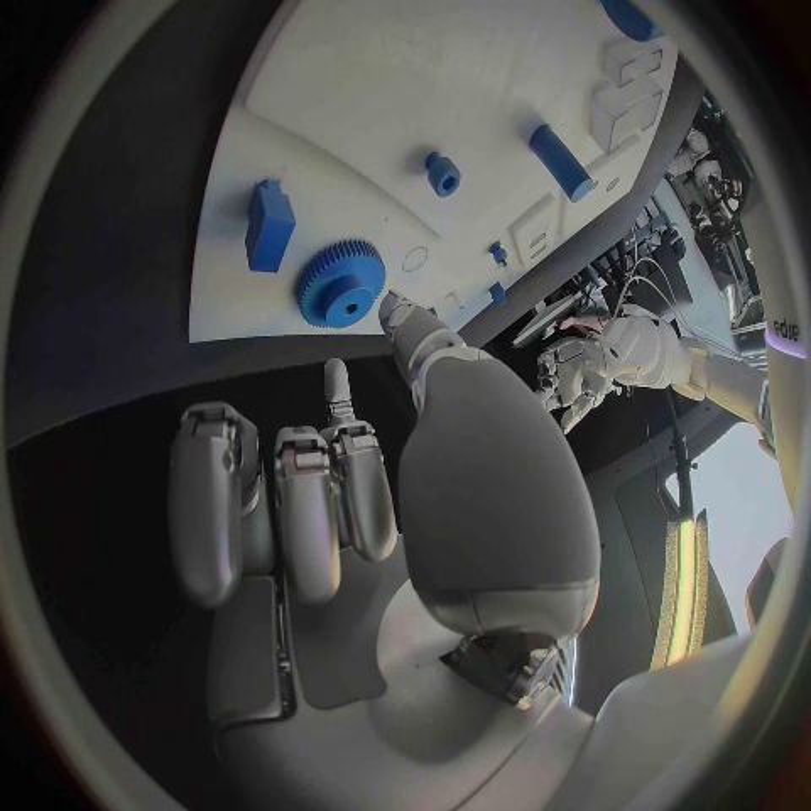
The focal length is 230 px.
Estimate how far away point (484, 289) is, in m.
0.292
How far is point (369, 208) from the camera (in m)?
0.105
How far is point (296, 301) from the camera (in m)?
0.136
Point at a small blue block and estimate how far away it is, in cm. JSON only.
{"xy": [269, 223], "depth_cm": 6.1}
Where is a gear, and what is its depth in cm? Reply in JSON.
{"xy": [338, 283], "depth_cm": 12.4}
